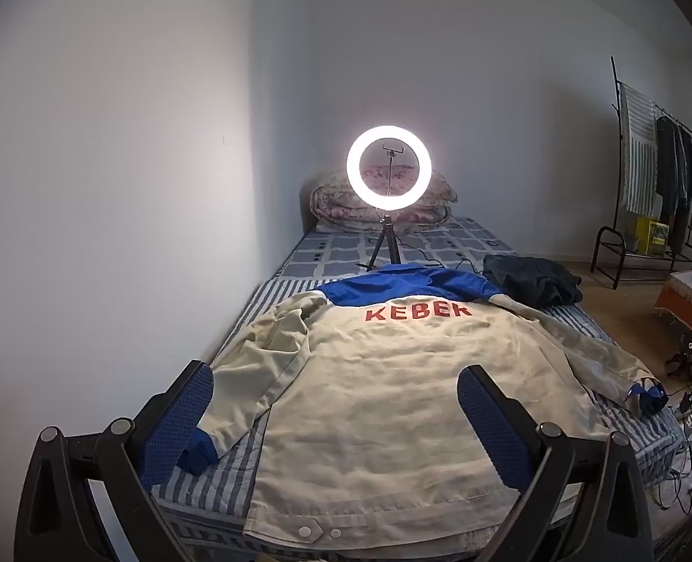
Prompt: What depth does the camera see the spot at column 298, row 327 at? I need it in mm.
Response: 668 mm

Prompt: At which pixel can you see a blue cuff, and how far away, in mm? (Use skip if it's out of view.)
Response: column 198, row 453, 332 mm

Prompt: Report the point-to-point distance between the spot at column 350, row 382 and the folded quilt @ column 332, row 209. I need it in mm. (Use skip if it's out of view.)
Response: 1164 mm

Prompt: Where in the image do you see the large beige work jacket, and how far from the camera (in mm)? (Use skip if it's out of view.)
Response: column 380, row 391, 503 mm

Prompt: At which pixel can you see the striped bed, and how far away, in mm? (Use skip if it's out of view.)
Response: column 217, row 487, 310 mm

